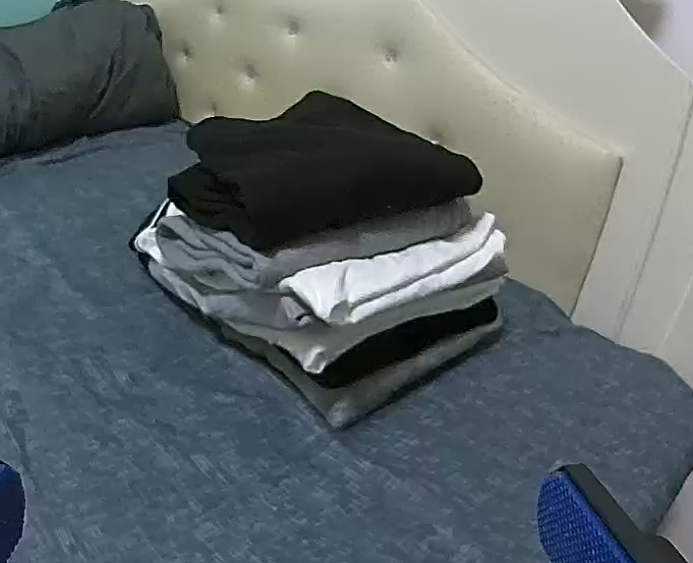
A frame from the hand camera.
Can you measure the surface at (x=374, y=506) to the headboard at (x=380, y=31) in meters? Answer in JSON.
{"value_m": 0.645}

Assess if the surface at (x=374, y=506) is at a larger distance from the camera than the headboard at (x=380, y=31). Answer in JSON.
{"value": false}

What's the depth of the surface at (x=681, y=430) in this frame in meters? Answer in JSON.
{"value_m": 0.589}

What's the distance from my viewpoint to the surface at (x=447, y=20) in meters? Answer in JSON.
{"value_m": 0.784}

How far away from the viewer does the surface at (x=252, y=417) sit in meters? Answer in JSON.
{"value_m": 0.581}

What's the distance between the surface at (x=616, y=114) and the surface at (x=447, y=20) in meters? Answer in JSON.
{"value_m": 0.261}

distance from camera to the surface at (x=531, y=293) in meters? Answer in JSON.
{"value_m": 0.776}

